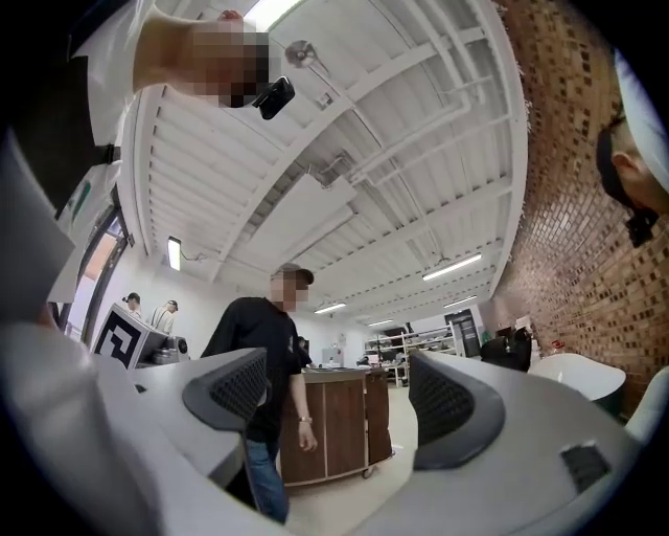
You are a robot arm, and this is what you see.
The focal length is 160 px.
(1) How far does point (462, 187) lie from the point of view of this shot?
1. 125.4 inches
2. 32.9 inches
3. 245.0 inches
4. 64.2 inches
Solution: 4
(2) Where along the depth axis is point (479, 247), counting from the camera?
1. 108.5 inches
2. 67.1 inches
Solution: 1
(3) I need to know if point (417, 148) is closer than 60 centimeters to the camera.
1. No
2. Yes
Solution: 1
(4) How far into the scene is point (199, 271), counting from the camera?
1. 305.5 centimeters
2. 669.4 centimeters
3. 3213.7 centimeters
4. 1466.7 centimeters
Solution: 1
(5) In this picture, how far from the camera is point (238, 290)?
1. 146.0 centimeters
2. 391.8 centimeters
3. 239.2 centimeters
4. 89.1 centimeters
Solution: 2
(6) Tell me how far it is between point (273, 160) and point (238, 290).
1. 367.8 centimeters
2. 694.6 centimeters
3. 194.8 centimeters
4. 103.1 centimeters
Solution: 1
